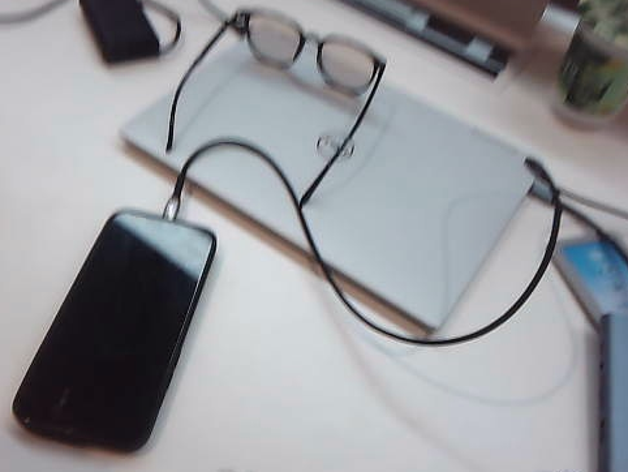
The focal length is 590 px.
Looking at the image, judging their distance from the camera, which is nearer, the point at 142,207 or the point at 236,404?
the point at 236,404

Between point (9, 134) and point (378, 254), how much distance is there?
0.313 metres

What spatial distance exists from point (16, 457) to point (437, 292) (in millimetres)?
284

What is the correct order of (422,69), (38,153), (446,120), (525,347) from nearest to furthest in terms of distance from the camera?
(525,347) → (38,153) → (446,120) → (422,69)

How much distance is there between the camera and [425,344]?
40.5cm

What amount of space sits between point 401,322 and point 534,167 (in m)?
0.194

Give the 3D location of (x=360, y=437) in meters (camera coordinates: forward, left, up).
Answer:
(0.358, -0.028, -0.122)

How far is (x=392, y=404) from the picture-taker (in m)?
0.375

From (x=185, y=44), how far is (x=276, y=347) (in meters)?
0.338

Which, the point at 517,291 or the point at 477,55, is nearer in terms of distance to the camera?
the point at 517,291

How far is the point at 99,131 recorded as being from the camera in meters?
0.494

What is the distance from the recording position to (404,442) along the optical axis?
36.0cm

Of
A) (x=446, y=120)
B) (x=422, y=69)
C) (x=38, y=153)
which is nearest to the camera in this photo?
(x=38, y=153)

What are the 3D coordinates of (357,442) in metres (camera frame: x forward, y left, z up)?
(0.356, -0.026, -0.125)

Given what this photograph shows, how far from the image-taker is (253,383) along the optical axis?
37.1 cm

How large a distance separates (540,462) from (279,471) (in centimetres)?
15.9

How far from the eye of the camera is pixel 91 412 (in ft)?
1.096

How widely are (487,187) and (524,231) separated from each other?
0.150 ft

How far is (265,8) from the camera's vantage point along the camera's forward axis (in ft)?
2.091

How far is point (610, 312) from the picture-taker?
41.5cm

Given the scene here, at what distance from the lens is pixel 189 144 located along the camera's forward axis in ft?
1.574

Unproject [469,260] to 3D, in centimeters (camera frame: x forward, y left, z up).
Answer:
(44.2, -11.5, -1.8)
